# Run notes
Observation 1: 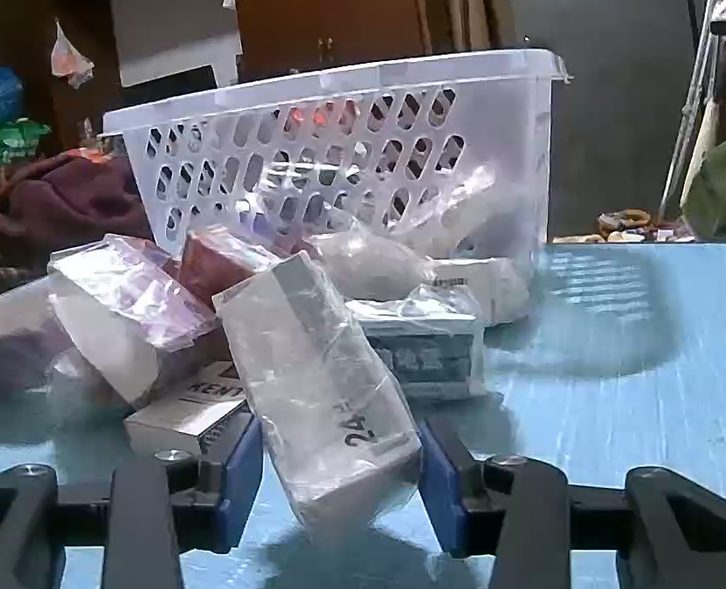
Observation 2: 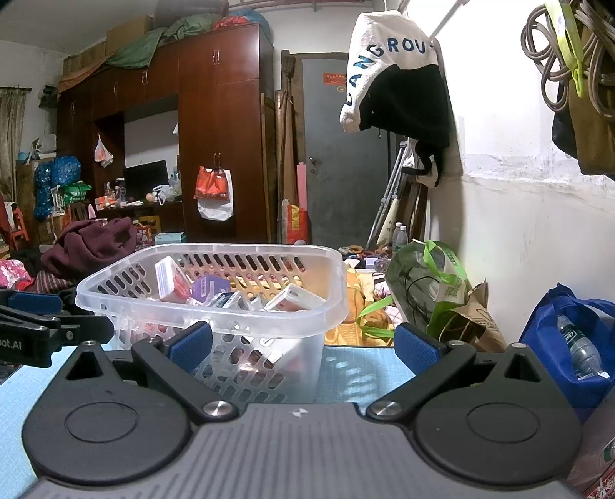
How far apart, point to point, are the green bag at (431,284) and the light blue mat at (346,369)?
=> I'd say 0.68m.
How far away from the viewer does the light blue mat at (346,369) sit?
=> It's roughly 0.32m from the lens.
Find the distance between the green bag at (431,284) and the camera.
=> It's 0.90m away.
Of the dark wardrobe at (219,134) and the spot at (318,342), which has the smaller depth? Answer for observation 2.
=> The spot at (318,342) is closest.
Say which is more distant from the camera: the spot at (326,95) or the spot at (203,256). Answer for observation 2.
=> Looks like the spot at (326,95).
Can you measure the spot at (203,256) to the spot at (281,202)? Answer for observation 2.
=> About 2.21m, straight-line.
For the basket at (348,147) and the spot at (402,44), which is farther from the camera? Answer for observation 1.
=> I think the spot at (402,44).
